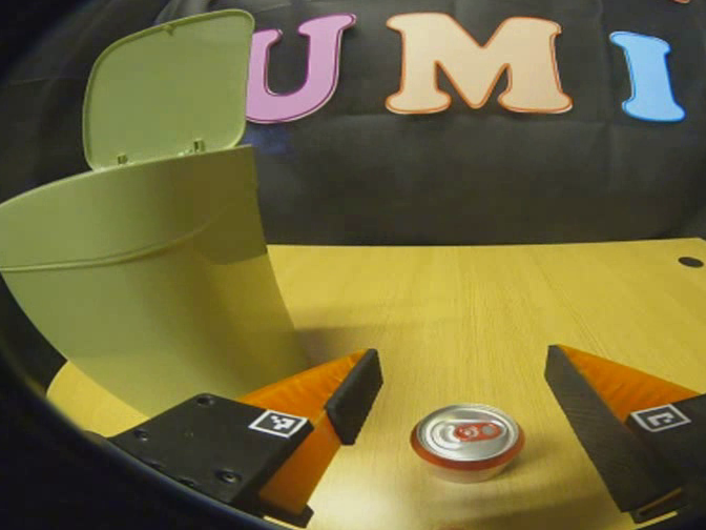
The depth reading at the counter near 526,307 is 43.4 cm.
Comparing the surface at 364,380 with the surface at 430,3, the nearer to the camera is the surface at 364,380.
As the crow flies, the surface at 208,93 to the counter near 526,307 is 50.6 cm.
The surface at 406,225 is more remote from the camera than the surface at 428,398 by 39.2 cm.
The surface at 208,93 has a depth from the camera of 25.7 cm.
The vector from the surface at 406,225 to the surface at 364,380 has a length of 59.8 cm.
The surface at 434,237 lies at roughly 70.1 cm from the camera.
